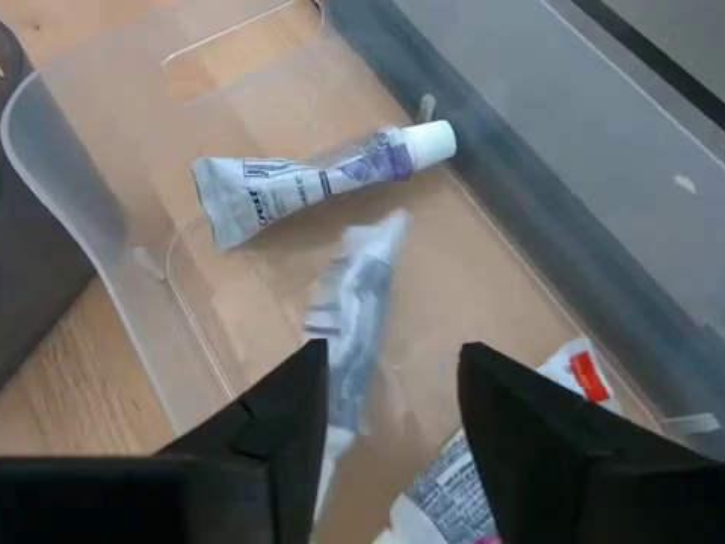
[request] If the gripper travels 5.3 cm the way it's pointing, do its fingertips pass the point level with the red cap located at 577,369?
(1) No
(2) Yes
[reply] (2) Yes
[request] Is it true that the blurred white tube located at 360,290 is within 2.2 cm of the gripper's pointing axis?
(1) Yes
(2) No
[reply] (1) Yes
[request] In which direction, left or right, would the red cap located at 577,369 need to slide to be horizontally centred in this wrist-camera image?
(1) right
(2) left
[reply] (2) left
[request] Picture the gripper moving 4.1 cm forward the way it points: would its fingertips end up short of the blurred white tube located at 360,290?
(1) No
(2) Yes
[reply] (2) Yes
